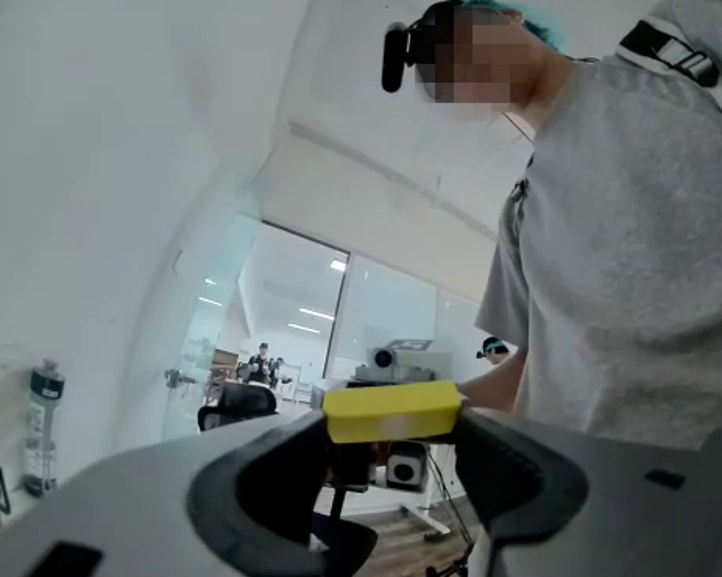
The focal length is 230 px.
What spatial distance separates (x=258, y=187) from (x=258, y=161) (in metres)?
0.294

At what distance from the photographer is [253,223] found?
193.2 cm

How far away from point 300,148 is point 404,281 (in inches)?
72.08

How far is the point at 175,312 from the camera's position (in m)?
0.929

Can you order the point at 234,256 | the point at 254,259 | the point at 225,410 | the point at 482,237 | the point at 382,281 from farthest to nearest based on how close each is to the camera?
the point at 482,237 → the point at 382,281 → the point at 254,259 → the point at 234,256 → the point at 225,410

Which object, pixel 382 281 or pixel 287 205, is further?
pixel 382 281

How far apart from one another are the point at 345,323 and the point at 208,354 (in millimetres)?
1132

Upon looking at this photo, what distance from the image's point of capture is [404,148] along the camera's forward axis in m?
2.321

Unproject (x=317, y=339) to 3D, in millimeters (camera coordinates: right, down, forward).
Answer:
(-415, 474, 2173)

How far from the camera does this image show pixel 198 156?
0.722 m

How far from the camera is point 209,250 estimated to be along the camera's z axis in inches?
46.30

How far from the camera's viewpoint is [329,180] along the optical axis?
235.9 centimetres

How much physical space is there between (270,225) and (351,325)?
121.2 cm

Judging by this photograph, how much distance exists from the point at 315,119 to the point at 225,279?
1836mm

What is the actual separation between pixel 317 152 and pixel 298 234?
1.010 meters

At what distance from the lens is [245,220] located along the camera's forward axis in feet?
5.516

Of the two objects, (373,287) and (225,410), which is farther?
(373,287)

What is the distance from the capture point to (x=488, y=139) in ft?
6.520

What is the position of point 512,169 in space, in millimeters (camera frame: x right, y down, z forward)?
(1682, -1392, 2185)

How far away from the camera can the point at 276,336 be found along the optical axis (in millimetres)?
2086

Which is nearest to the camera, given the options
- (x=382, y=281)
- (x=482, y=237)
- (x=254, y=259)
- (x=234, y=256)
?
(x=234, y=256)

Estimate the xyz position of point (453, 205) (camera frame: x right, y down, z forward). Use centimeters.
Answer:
(118.7, -111.3, 284.2)

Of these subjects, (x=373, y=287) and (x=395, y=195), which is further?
(x=395, y=195)
